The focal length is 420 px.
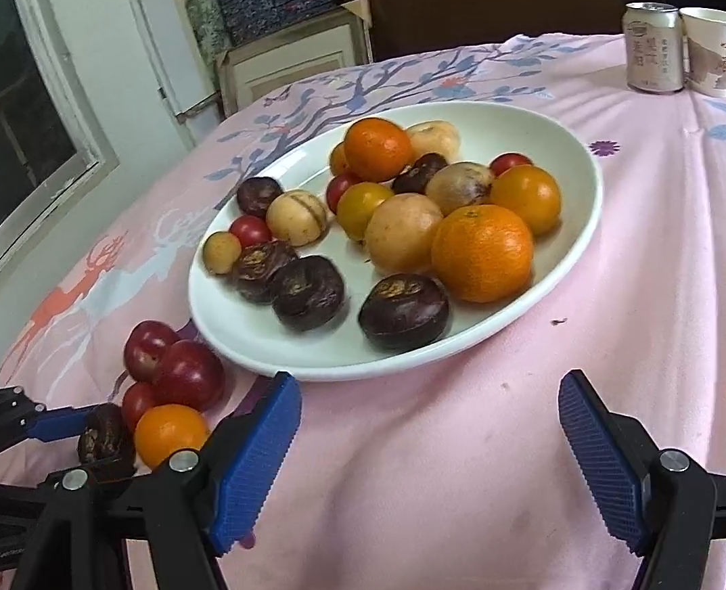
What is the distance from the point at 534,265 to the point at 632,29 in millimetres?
306

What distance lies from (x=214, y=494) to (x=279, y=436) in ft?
0.10

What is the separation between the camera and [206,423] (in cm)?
18.8

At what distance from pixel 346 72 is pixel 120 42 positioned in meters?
1.07

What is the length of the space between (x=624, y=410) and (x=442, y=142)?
0.676ft

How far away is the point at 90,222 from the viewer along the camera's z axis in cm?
113.7

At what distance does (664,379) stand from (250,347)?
7.37 inches

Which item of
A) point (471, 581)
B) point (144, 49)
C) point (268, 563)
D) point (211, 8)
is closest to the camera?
point (471, 581)

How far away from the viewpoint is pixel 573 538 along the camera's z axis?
10.1cm

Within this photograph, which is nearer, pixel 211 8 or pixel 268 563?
pixel 268 563

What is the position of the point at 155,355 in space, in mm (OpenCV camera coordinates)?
(-123, 36, 221)

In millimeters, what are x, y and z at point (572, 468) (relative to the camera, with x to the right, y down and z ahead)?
(70, 62, 123)

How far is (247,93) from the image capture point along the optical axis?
54.20 inches

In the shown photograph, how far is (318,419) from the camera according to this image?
187mm

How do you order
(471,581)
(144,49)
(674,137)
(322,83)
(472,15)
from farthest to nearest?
(144,49)
(472,15)
(322,83)
(674,137)
(471,581)

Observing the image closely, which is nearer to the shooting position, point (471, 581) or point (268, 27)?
point (471, 581)

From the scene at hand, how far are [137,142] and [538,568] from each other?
1.55 metres

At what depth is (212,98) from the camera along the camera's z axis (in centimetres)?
145.4

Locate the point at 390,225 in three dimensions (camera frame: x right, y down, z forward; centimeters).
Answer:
(1.3, -3.4, 20.3)

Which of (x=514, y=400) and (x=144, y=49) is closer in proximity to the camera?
(x=514, y=400)

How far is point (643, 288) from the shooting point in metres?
0.16

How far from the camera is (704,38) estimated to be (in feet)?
0.75

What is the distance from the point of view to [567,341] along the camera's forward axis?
6.41 inches
